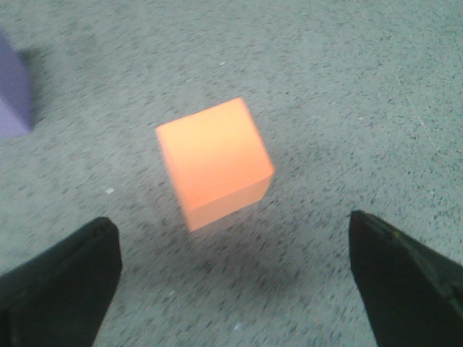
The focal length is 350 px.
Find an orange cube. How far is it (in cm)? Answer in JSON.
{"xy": [221, 169], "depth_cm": 22.0}
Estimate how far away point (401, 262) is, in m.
0.08
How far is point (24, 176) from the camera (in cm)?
26.9
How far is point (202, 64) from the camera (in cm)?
32.5
